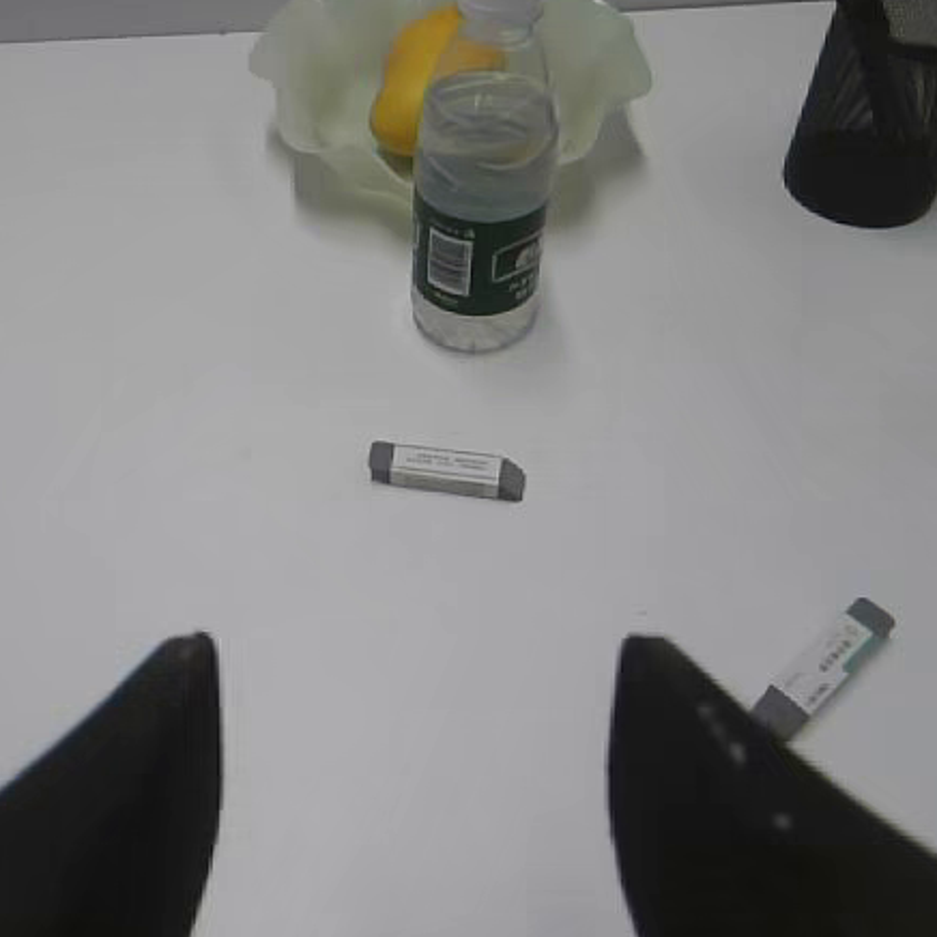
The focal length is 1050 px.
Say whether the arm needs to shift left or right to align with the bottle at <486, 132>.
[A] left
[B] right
B
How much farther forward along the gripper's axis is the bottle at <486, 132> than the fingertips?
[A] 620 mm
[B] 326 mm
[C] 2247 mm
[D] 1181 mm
B
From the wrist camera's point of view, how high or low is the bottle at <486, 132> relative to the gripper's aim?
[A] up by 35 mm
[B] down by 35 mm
A
